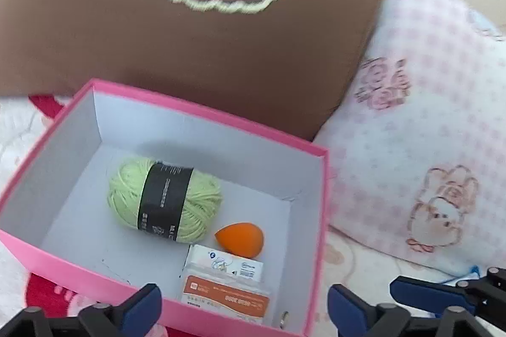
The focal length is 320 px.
If the robot picked up the pink box at (53, 218), which horizontal direction would it need to carry it to reach the pink checked pillow at (451, 136)? right
If the green yarn skein at (204, 193) stays put, which way does the pink checked pillow at (451, 136) go to reach it, right or left? left
The pink box at (53, 218) needs to end up where the brown cushion at (276, 58) is; how far left/right, up/down and forward/back should it go by the camera's axes? Use mm. Positive means right and up and forward. [263, 197, 31]
Work out the camera-relative left/right, up/down and forward/back move that takes the orange ball at (241, 239) to the spot where the green yarn skein at (204, 193) is. Use mm. Positive means right and up and forward. [-37, 48, -30]
With an aperture of 50 mm, is the gripper too narrow for the orange ball at (241, 239)? Write 1 for yes and 0 for no. 0
In image coordinates, must the brown cushion at (276, 58) move up or down to reach the pink checked pillow at (451, 136)? down
